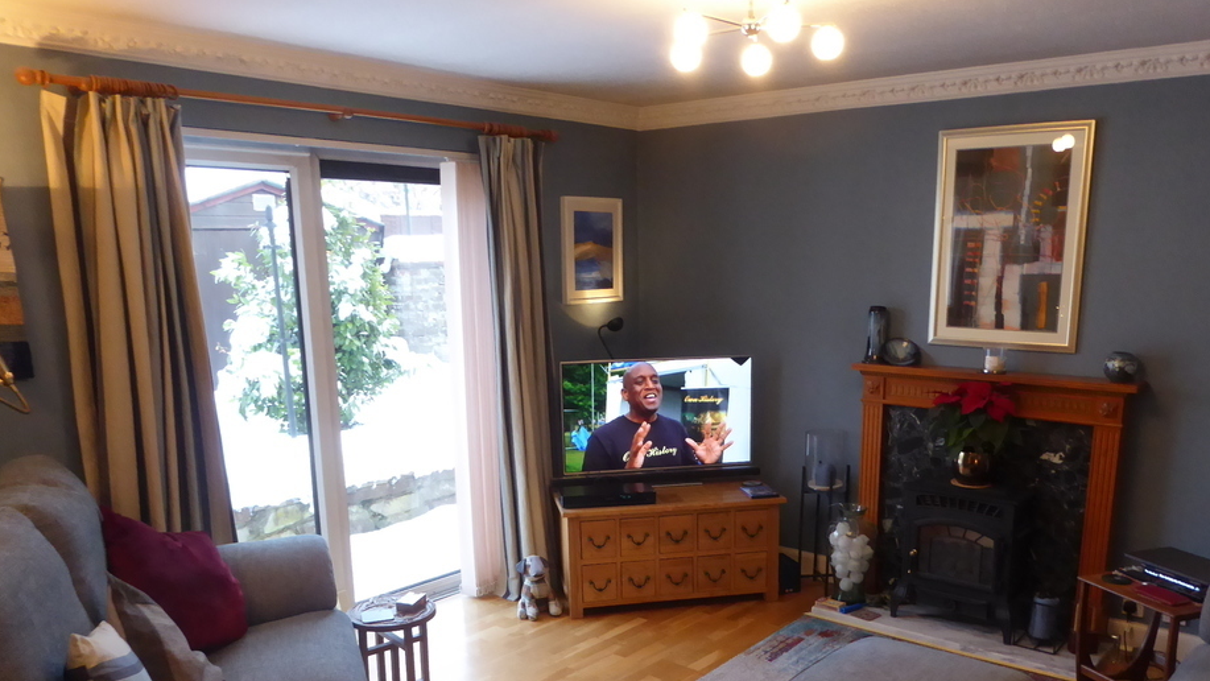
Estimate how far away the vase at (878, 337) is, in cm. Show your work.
Opposite edges: (880, 305), (874, 363)
Real size ≈ 26.8 cm
Size in the image = √((880 - 874)² + (363 - 305)²) = 58 px
Focal length ≈ 980 px
Distance from the camera = focal length · real size / size in the image = 980 · 26.8 / 58 = 452.8 cm
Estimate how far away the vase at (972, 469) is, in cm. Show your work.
Opposite edges: (972, 450), (972, 487)
Real size ≈ 15.9 cm
Size in the image = 487 - 450 = 37 px
Distance from the camera = focal length · real size / size in the image = 980 · 15.9 / 37 = 421.1 cm
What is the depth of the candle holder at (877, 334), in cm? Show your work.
Opposite edges: (880, 305), (874, 363)
Real size ≈ 26.8 cm
Size in the image = √((880 - 874)² + (363 - 305)²) = 58 px
Distance from the camera = focal length · real size / size in the image = 980 · 26.8 / 58 = 452.8 cm
